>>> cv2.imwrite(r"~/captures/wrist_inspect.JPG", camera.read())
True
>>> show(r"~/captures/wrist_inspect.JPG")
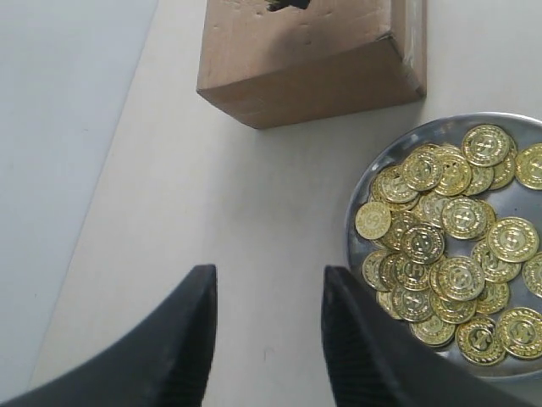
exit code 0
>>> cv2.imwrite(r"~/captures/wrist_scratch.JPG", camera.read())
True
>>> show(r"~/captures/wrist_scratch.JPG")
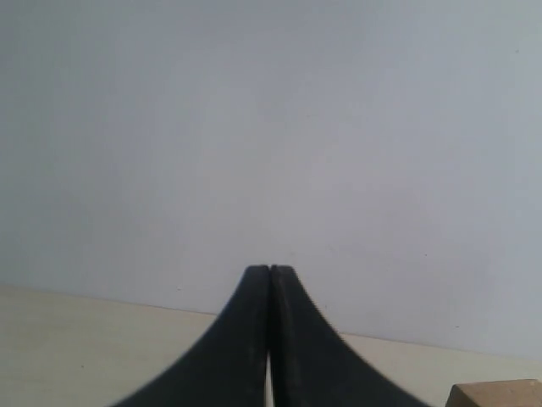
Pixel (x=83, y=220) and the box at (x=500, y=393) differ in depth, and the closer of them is the box at (x=500, y=393).
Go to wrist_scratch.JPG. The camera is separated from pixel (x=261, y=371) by 7 centimeters.
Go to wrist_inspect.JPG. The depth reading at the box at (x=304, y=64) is 34 centimeters.
